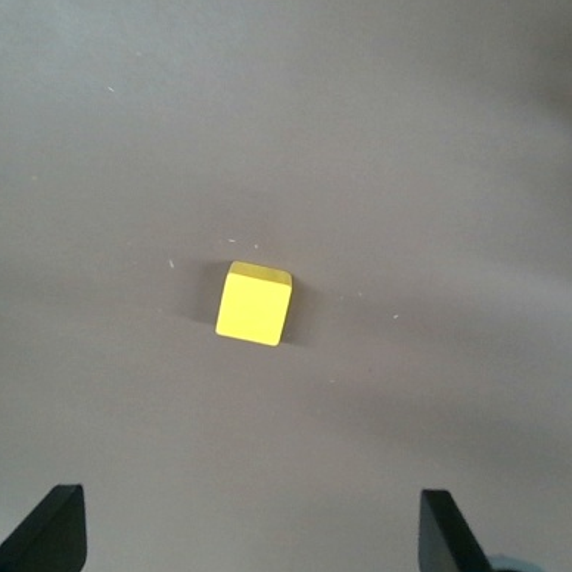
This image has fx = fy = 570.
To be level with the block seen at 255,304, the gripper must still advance 27.2 cm.
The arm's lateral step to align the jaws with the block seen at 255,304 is 1.7 cm left.
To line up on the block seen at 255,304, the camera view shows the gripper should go up.
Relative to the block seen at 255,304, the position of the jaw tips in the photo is lower.
